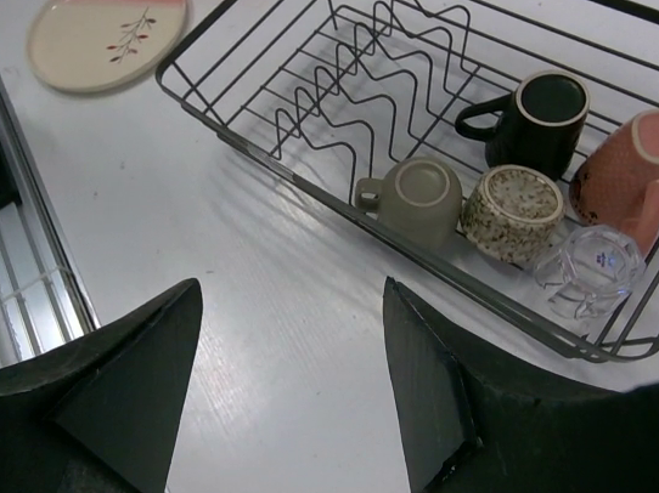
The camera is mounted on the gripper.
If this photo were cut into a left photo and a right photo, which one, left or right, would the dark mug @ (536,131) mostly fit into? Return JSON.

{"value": "right"}

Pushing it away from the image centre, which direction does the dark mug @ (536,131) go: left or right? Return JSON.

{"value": "right"}

